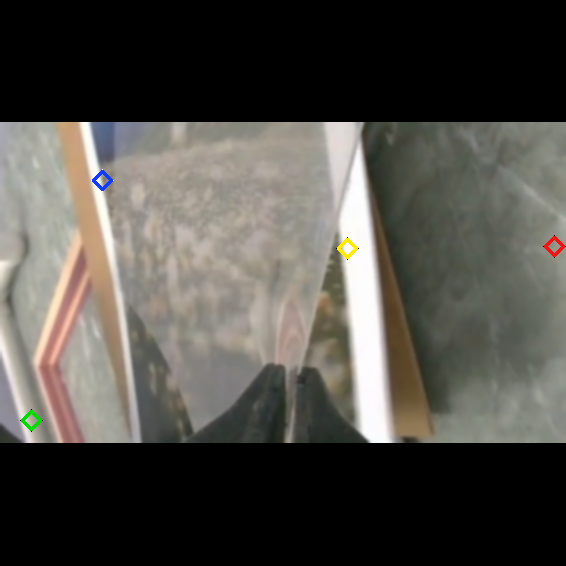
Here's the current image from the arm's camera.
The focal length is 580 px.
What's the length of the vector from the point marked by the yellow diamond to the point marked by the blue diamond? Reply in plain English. My estimate is 24.0 cm.
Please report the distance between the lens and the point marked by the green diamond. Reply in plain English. 82.3 cm from the camera.
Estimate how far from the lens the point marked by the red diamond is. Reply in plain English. 17.5 cm, roughly.
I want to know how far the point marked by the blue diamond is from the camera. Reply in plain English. 41.0 cm or so.
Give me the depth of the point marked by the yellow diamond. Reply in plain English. 23.1 cm from the camera.
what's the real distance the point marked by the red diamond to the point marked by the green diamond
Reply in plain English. Around 80.6 cm.
